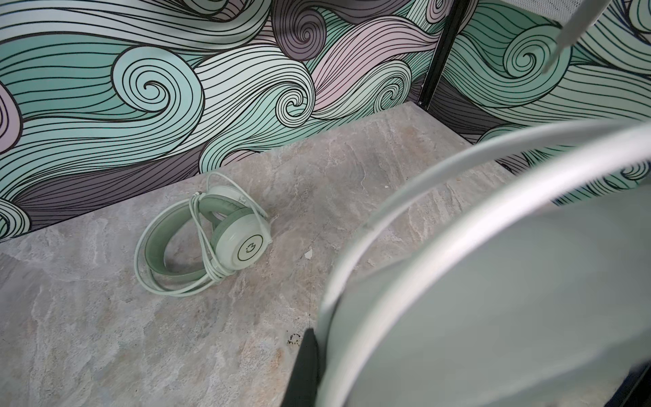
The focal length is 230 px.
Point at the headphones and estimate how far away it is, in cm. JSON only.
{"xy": [238, 242], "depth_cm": 35.9}
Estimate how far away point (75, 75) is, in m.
0.37
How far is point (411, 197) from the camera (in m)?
0.07
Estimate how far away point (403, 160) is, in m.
0.61
